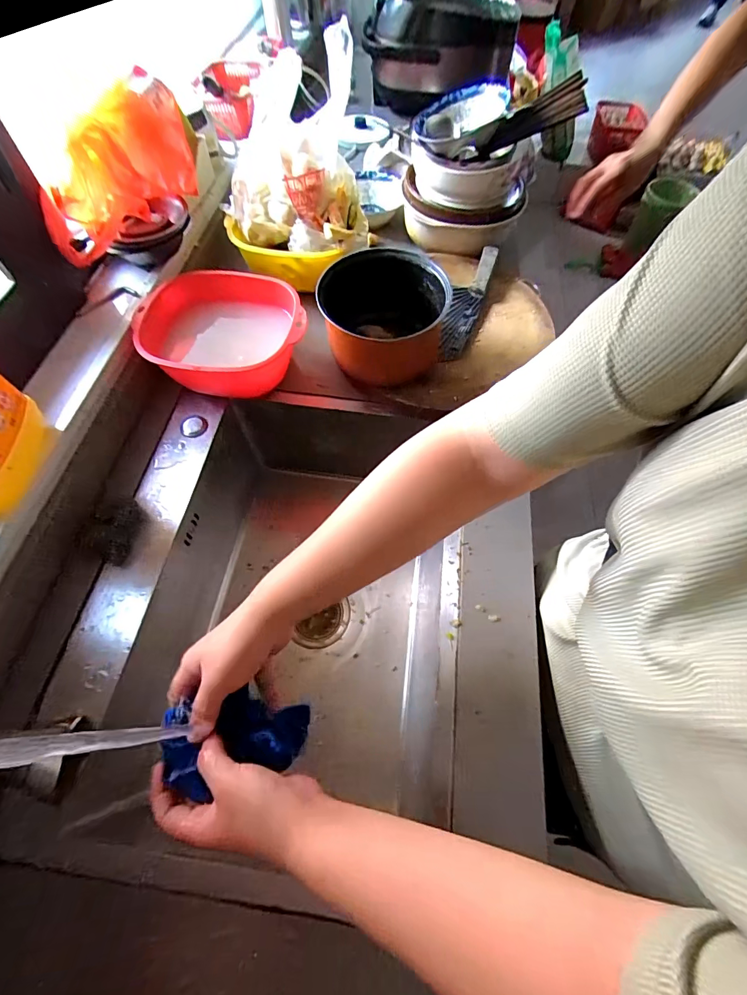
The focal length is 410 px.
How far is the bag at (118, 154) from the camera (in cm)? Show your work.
Opposite edges: (42, 214), (186, 118)
True span ≈ 24.2 cm
Span in the image = √((186 − 42)² + (214 − 118)²) = 173 px
Depth = focal length × true span ÷ span in the image = 410 × 24.2 ÷ 173 = 57.4 cm
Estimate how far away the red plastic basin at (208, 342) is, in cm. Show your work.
Opposite edges: (131, 333), (305, 333)
True span ≈ 27.2 cm
Span in the image = 305 − 131 = 174 px
Depth = focal length × true span ÷ span in the image = 410 × 27.2 ÷ 174 = 64.1 cm
